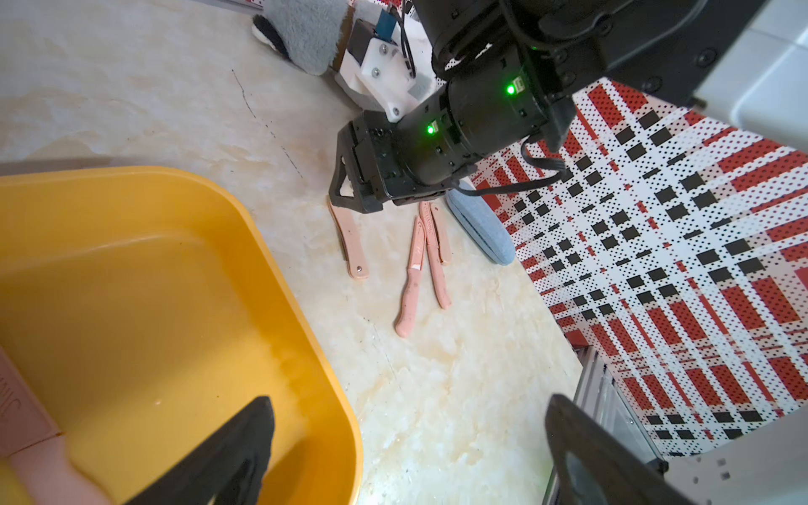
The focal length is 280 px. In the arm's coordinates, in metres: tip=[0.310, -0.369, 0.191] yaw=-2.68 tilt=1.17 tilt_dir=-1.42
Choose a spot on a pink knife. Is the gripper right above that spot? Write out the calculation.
Pink knife: pixel (405, 323)
Spot straight below the gripper: (271, 437)
Error right in the image ≈ 0.116 m
Error up in the image ≈ 0.104 m
Image right, in the arm's axes = (cos(yaw), sin(yaw)) = (cos(-2.68), sin(-2.68)) = (-0.895, -0.445)
Image up, in the arm's axes = (-sin(yaw), cos(yaw)) = (0.445, -0.895)
Move = error right × image right + error up × image up = 0.116 × (-0.895, -0.445) + 0.104 × (0.445, -0.895) = (-0.058, -0.145) m
New position = tip + move = (0.310, -0.369) + (-0.058, -0.145) = (0.252, -0.514) m
Length of the move = √((-0.058)² + (-0.145)²) = 0.156 m
Lined up (within 0.02 m)? 0.156 ≥ 0.02, so no
